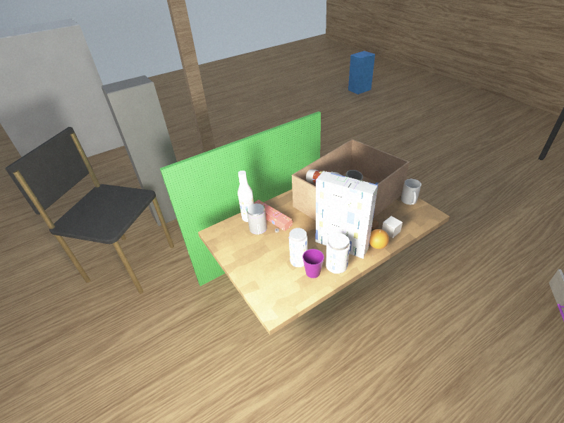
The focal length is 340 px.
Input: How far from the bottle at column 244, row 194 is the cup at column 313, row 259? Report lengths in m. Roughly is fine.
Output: 0.4 m
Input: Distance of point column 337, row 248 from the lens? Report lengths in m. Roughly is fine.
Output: 1.1 m
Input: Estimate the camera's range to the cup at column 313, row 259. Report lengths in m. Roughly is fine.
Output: 1.2 m
